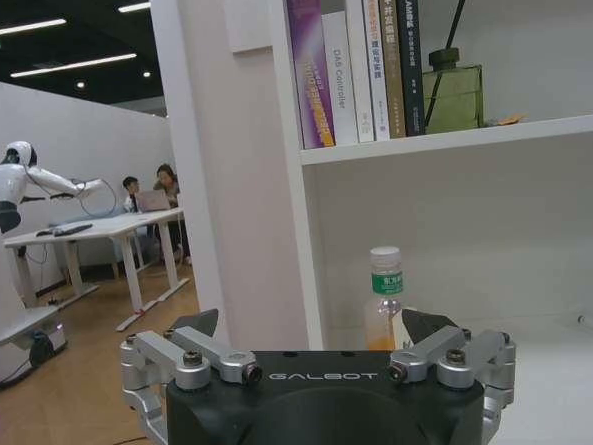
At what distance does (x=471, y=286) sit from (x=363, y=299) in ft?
0.656

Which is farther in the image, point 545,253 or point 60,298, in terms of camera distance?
point 60,298

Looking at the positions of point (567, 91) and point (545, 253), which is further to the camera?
point (545, 253)

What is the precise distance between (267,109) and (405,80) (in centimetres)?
29.1

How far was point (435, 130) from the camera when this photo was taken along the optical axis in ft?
1.889

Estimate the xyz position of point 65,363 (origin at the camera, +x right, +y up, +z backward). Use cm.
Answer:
(-146.1, -89.2, -243.4)

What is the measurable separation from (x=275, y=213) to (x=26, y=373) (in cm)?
241.2

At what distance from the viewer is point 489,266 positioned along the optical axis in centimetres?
72.0

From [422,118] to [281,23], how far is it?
0.213m

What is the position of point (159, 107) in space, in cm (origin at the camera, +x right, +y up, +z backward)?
(-208.1, 174.7, -592.6)

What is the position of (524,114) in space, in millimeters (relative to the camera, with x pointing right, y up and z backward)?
(386, 183, -667)

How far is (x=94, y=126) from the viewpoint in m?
5.000

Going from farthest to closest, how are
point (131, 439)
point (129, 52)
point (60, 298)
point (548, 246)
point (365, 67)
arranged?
point (129, 52) > point (60, 298) > point (131, 439) > point (548, 246) > point (365, 67)

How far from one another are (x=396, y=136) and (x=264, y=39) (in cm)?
33.4

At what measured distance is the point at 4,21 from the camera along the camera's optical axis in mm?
5436

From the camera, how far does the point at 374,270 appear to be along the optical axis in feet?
1.721

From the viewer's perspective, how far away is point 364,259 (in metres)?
0.743

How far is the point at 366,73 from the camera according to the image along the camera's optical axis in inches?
20.03

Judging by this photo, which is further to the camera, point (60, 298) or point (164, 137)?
point (164, 137)

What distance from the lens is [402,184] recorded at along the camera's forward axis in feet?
2.335

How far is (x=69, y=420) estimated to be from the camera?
72.31 inches

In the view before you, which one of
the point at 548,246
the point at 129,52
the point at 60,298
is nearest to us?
the point at 548,246

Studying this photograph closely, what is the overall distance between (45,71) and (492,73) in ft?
21.691
